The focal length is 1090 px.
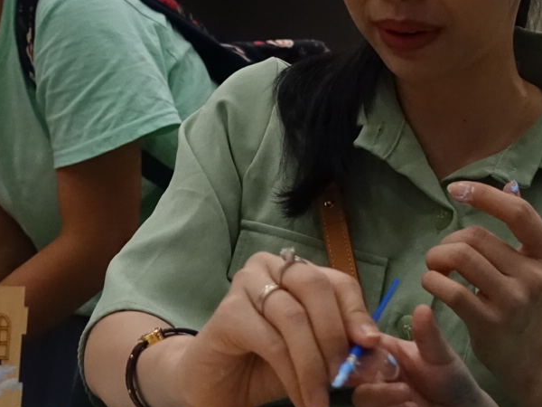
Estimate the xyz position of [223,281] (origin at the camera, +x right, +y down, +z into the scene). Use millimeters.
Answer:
(-43, 74, 1031)

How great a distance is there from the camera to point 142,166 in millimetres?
1424

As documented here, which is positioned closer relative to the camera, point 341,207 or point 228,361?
point 228,361

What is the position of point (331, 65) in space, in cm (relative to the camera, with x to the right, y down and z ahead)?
(6, -14, 110)

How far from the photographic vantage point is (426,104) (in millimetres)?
1055

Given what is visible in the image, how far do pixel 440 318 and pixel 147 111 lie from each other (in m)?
0.52

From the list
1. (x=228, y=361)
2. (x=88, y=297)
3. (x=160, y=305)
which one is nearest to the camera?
(x=228, y=361)

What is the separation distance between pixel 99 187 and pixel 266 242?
1.28 ft

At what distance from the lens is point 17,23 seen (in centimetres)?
145

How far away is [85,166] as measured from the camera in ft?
4.41

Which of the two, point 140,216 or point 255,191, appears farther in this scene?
point 140,216

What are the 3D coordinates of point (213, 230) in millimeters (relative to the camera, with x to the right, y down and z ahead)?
(-53, 25, 1036)

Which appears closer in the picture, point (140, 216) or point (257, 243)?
point (257, 243)

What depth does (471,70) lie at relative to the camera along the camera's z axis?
1.03 meters

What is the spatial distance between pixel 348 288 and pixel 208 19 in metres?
4.96

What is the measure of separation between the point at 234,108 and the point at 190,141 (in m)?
0.06

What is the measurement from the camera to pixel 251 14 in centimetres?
539

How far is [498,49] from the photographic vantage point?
1.03 metres

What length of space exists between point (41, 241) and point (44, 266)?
30 cm

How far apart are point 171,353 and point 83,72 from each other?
1.94ft

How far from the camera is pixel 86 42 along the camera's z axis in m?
1.36

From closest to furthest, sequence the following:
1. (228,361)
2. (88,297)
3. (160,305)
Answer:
1. (228,361)
2. (160,305)
3. (88,297)

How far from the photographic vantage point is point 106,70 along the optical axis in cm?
134
